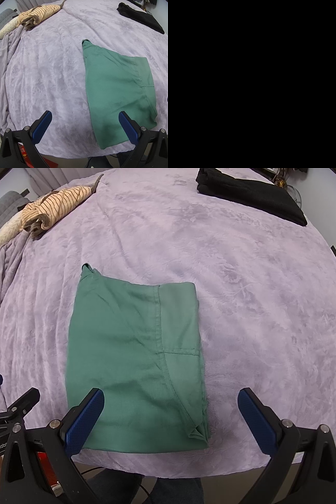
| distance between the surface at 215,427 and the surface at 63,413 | 29.4 cm |
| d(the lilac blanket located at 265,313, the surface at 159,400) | 24.5 cm |
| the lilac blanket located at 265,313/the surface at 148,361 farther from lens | The lilac blanket located at 265,313 |
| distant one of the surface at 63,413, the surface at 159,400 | The surface at 63,413 |
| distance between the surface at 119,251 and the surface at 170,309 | 22.1 cm |
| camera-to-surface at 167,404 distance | 20.7 cm |
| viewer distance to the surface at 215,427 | 20.9 cm |
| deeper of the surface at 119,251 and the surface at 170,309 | The surface at 119,251 |
